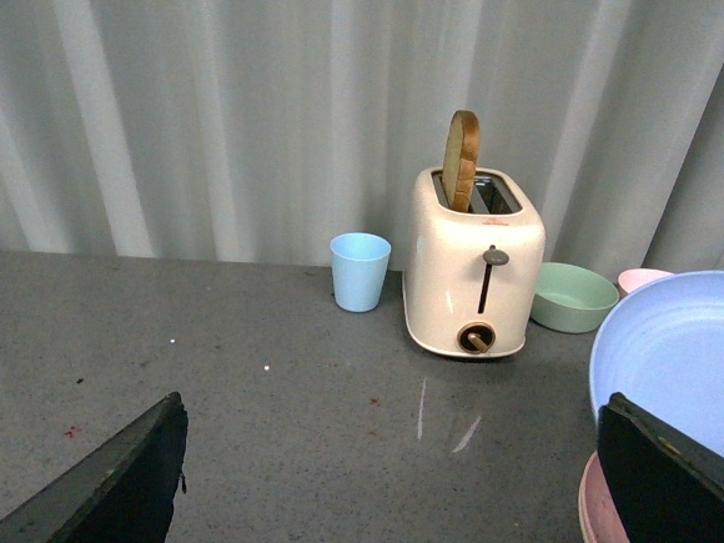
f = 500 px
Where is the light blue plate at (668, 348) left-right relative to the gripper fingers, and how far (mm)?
Right 208 millimetres.
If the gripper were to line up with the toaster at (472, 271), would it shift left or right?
Right.
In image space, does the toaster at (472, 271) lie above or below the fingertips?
Above.
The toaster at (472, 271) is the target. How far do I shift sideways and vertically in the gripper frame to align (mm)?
Right 120 millimetres, down 152 millimetres.
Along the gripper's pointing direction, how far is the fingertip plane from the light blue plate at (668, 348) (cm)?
Approximately 19.5 centimetres.
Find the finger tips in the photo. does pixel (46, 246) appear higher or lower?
Higher.
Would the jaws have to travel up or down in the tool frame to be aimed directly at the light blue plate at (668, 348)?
Down.
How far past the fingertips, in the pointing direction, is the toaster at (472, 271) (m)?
Approximately 0.377 metres.
